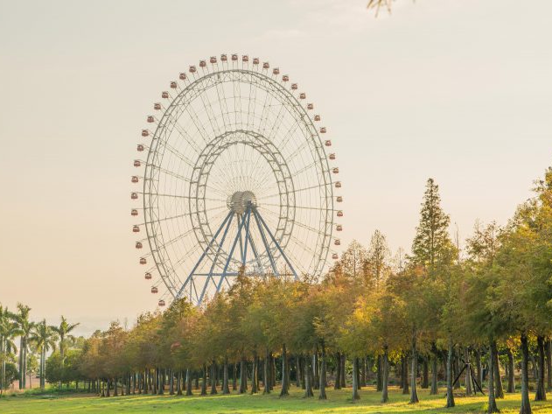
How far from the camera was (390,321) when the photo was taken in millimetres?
62544

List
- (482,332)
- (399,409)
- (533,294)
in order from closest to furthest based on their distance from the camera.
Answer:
(533,294) → (482,332) → (399,409)

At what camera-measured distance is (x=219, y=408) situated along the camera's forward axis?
64072 millimetres

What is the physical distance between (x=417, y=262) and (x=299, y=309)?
38.1 feet

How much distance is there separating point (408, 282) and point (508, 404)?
12.8m

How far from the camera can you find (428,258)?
7864cm

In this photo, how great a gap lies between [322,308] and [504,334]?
31828 mm

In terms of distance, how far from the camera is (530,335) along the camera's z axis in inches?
1874

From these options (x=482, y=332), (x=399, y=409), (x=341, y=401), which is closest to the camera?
(x=482, y=332)

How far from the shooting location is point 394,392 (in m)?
79.7

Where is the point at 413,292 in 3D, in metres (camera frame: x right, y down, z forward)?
(9.75, 6.09, 61.00)

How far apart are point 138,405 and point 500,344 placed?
3652cm

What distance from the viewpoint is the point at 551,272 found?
38739 mm

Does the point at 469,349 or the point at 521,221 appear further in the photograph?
the point at 469,349

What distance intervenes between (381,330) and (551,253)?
26.1 metres

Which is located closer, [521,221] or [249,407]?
[521,221]

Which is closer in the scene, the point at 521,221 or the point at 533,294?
the point at 533,294

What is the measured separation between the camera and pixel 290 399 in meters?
75.2

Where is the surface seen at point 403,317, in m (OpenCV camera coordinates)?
(9.22, 7.96, 61.98)

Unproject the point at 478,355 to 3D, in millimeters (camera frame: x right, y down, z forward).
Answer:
(16164, 11905, 68903)

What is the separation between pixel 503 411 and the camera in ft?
160

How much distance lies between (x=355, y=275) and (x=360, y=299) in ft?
25.1

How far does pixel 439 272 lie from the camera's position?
2406 inches
